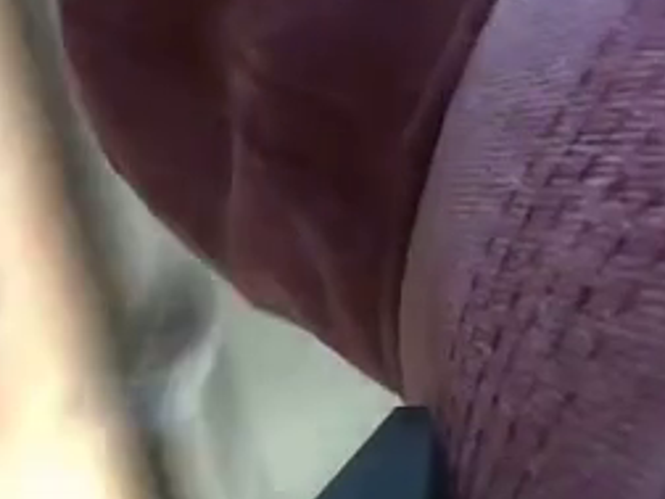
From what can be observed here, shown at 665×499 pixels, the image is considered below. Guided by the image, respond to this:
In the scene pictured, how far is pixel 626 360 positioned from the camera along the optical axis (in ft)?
0.230

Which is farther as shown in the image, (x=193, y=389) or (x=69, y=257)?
(x=193, y=389)

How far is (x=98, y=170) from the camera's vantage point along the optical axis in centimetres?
43.4

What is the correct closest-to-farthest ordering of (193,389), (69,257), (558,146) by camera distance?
(558,146), (69,257), (193,389)

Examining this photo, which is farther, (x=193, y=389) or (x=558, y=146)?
(x=193, y=389)

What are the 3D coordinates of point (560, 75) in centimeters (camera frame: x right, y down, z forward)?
(2.2, -1.7, 8.3)

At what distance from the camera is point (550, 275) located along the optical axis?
0.260 ft

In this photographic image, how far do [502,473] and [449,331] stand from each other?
1.8 centimetres

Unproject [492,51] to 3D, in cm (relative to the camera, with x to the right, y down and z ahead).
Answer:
(1.8, -2.1, 9.4)

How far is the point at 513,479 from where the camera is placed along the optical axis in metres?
0.078

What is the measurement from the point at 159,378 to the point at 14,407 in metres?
0.084

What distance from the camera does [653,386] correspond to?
0.067 m

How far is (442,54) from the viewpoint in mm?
106

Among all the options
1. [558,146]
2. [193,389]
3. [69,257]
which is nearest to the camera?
[558,146]

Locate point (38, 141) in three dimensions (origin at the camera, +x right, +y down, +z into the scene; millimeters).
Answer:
(-132, -48, 403)

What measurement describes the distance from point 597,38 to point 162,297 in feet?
1.306

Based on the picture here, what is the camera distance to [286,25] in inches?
4.67

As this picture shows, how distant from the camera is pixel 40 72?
40.4 cm

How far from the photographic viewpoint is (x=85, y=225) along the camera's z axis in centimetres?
42.4

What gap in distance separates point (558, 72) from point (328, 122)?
0.043 metres

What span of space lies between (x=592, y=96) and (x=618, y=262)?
1.7 cm

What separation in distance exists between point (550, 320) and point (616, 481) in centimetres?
1.6
